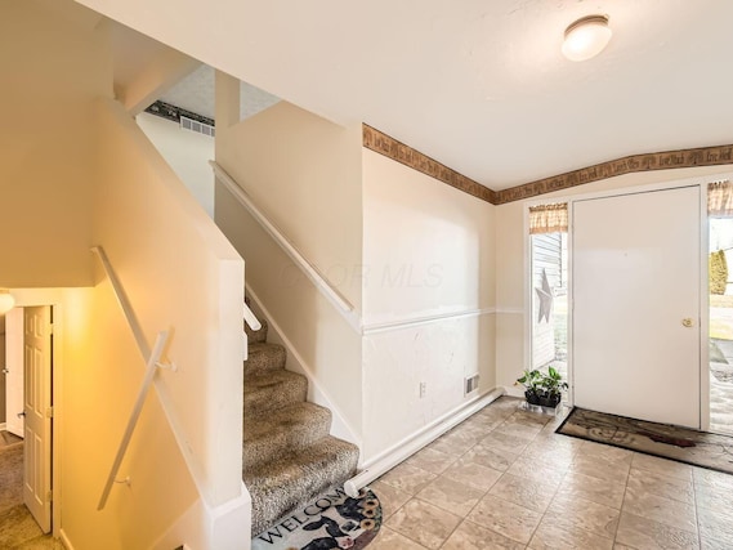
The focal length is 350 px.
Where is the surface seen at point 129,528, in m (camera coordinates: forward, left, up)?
(2.03, 1.38, -1.47)

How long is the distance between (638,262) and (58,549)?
5.65 meters

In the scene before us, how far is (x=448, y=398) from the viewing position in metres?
3.28

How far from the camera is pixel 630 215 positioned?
11.4 ft

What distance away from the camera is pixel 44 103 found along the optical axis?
2249 millimetres

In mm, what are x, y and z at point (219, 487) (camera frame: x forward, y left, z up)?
(1470, 616, -889)

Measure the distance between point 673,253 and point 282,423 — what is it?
367 cm

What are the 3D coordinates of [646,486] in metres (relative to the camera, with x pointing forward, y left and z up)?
(2.33, -1.81, -1.37)

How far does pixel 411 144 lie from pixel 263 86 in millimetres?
1273

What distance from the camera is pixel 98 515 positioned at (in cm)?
239

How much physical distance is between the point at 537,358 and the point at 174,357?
3.90 metres

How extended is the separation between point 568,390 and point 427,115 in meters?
3.21

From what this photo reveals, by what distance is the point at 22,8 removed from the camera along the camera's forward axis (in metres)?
2.19

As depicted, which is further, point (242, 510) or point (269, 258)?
point (269, 258)

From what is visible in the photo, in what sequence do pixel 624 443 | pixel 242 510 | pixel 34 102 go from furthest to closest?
pixel 624 443
pixel 34 102
pixel 242 510

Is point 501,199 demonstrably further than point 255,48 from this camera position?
Yes

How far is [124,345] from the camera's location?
202 cm

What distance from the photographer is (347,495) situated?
2.19 m

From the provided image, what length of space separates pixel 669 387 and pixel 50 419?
5.39 meters

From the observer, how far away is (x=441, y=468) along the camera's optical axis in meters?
2.53

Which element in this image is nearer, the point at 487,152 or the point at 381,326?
the point at 381,326

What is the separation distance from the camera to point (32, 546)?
2.82 meters

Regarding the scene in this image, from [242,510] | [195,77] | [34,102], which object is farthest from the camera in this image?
[195,77]
